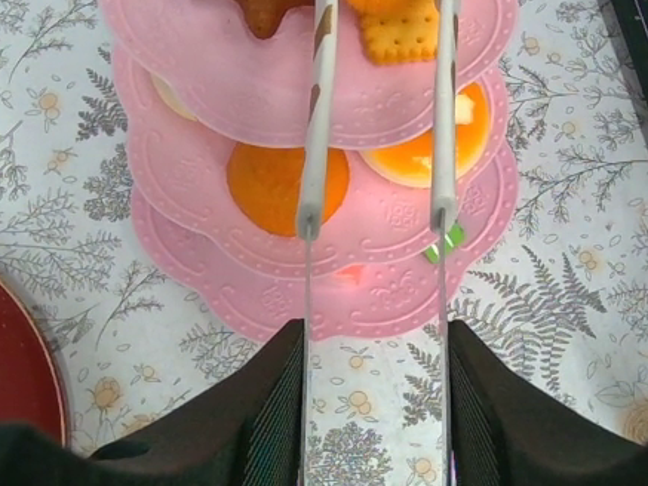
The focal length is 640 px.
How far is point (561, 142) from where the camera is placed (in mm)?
437

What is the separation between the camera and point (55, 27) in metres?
0.482

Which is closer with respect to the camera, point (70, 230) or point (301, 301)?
point (301, 301)

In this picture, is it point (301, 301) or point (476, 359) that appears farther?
point (301, 301)

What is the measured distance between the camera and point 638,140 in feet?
1.422

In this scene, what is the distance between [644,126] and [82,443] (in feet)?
1.442

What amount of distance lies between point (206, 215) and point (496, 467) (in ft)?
0.876

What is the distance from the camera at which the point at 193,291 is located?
43.9cm

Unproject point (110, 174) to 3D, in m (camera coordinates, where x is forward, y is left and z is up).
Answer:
(0.459, 0.146, 0.048)

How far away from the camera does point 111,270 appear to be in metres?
0.446

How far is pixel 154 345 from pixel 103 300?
0.047 m

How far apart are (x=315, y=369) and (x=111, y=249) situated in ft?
0.527

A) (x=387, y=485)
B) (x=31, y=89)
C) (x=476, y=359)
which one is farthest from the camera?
(x=31, y=89)

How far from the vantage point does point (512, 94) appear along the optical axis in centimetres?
44.7

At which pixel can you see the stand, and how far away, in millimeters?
(203, 31), 232 millimeters

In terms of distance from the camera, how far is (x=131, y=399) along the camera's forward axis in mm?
429

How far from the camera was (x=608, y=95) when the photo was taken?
0.441 m

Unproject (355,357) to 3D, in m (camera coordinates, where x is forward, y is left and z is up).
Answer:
(0.423, -0.022, -0.076)
